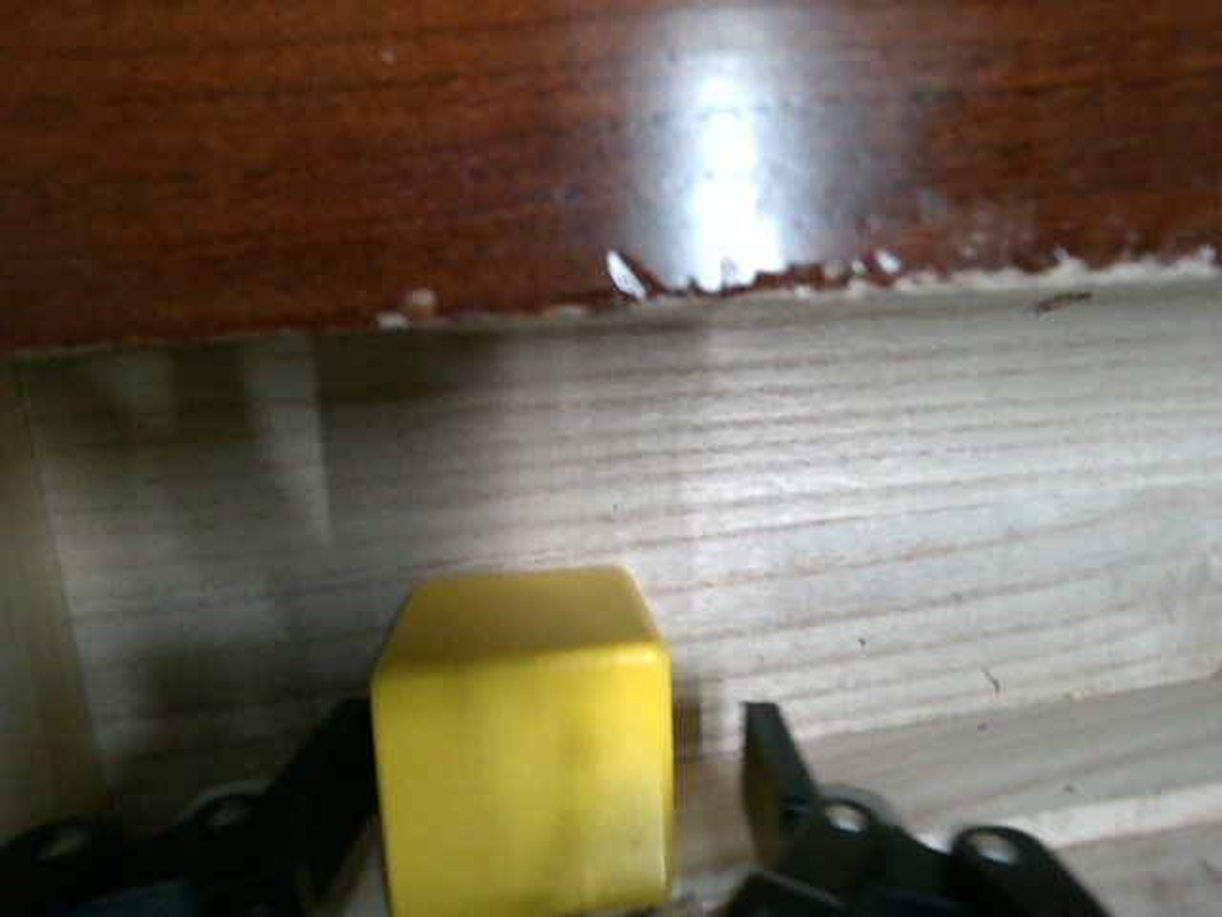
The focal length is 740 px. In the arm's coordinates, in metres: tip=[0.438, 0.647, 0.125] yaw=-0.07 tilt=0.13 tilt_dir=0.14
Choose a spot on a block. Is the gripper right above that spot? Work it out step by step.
Block: at (520, 746)
Going straight down, the gripper lands at: (567, 730)
Error right in the picture ≈ -0.010 m
Error up in the picture ≈ 0.016 m, after correcting for the viewing angle (in raw pixels, the point is below the landing spot)
Picture right, in the arm's axes = (cos(yaw), sin(yaw)) = (cos(-0.07), sin(-0.07)) = (0.998, -0.070)
Picture up, in the arm's axes = (-sin(yaw), cos(yaw)) = (0.070, 0.998)
Move = error right × picture right + error up × picture up = -0.010 × (0.998, -0.070) + 0.016 × (0.070, 0.998) = (-0.009, 0.017) m
Goal = tip + move = (0.438, 0.647) + (-0.009, 0.017) = (0.429, 0.664) m
Length of the move = √((-0.009)² + 0.017²) = 0.019 m
Lined up (within 0.02 m)? 0.019 < 0.02, so yes
